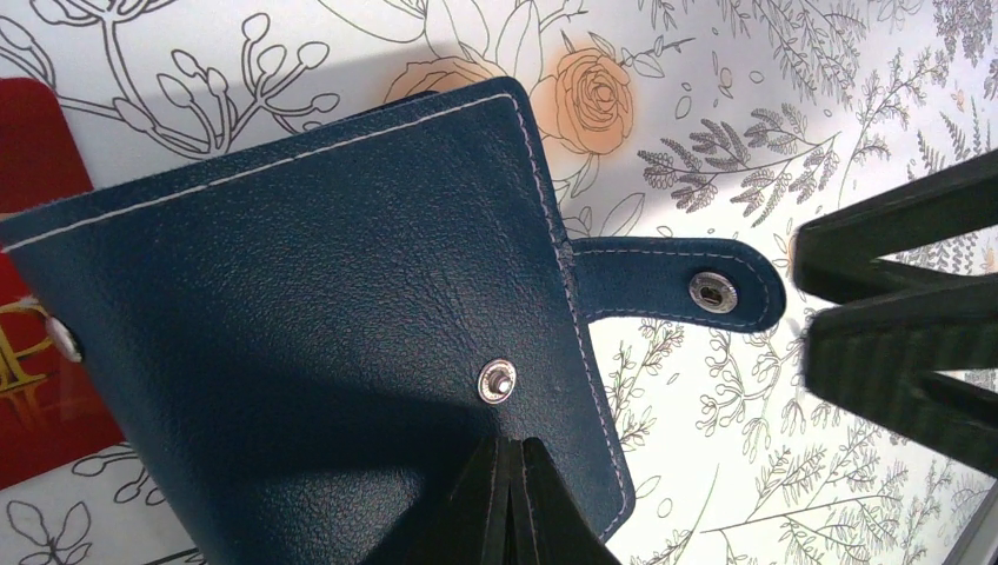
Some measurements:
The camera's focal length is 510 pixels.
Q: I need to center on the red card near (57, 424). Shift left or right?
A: Left.
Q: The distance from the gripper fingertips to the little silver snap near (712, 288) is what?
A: 0.050 m.
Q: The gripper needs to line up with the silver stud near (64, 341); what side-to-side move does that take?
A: Left 0.057 m.
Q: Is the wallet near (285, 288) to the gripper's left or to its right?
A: Left.
